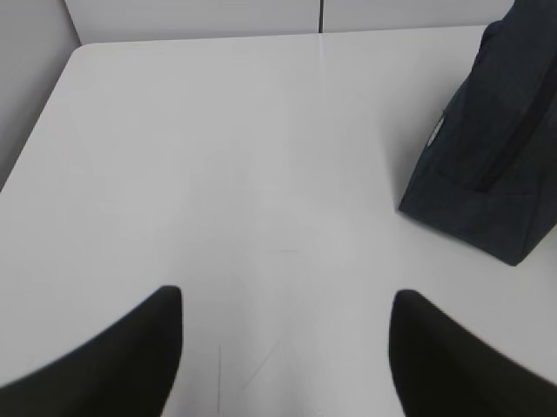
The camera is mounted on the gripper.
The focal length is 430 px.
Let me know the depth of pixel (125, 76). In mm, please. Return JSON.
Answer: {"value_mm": 625}
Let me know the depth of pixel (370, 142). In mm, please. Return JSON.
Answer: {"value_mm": 516}
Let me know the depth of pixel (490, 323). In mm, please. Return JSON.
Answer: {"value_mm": 363}
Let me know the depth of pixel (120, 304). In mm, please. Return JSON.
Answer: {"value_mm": 381}
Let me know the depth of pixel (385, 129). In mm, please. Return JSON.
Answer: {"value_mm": 531}
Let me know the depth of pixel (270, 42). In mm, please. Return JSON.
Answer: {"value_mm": 683}
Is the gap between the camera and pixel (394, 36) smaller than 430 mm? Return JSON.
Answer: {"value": false}
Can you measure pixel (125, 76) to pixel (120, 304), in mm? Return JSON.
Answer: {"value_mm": 372}
